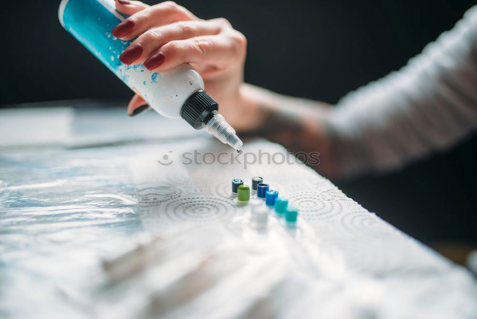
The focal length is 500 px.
the clear applicator tip @ 224,132 tip-to-tip length (metres) = 0.03
the black nozzle @ 199,109 span across (metres) = 0.02
